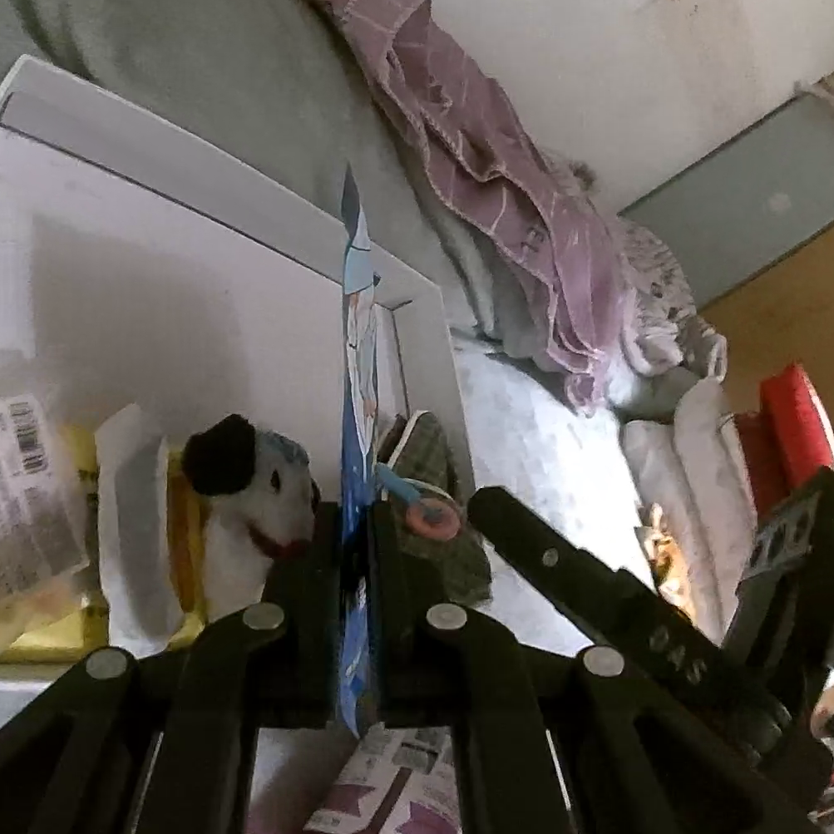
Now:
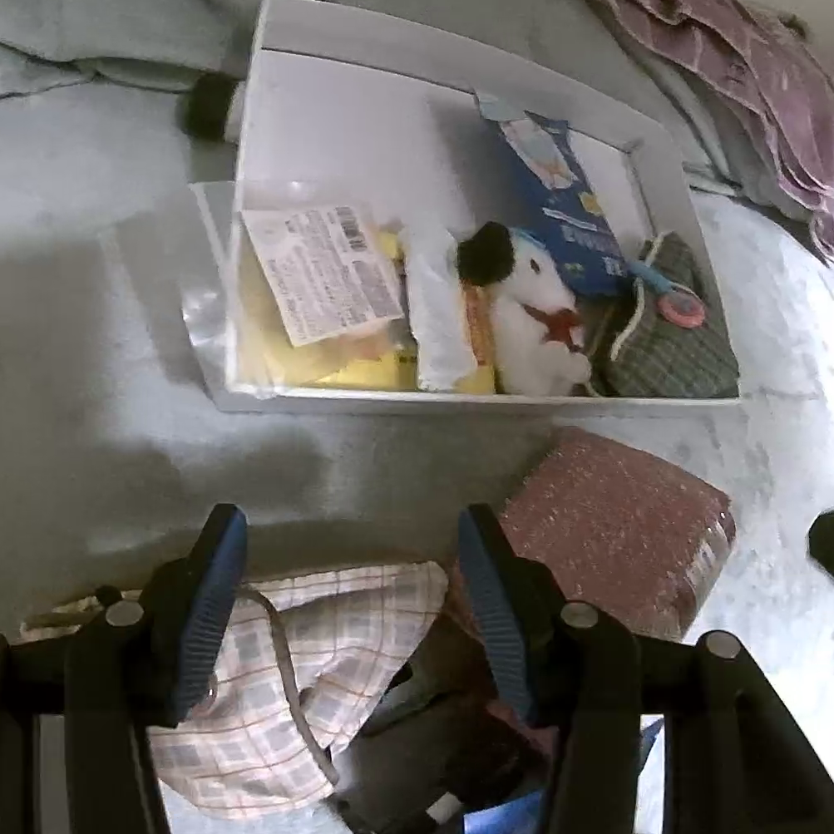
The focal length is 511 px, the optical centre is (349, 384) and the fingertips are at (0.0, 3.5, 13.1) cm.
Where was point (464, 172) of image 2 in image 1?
[202, 338]
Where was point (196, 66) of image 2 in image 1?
out of view
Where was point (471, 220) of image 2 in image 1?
[203, 407]
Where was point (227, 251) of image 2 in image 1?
out of view
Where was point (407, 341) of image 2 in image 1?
[94, 593]
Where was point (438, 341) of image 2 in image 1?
[132, 591]
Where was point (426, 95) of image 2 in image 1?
[174, 223]
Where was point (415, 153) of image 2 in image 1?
[141, 307]
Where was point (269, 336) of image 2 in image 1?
out of view
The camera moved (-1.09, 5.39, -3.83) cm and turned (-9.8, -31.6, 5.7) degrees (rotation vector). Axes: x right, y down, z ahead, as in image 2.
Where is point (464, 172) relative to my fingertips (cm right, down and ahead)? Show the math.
In image 1: (202, 338)
Lens distortion: too large to triangulate
Depth ≈ 24.2 cm
Right of the camera ≈ 5.9 cm
Down from the camera ≈ -10.9 cm
From the fingertips = (right, down, depth) − fingertips = (5.9, -10.9, 24.2) − (0.0, 3.5, 13.1) = (5.9, -14.4, 11.1) cm
Between the fingers? no
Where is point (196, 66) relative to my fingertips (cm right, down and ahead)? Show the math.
In image 1: out of view, so can't triangulate
Depth ≈ 21.6 cm
Right of the camera ≈ -7.8 cm
Down from the camera ≈ -16.2 cm
From the fingertips = (right, down, depth) − fingertips = (-7.8, -16.2, 21.6) − (0.0, 3.5, 13.1) = (-7.8, -19.7, 8.5) cm
Between the fingers? no
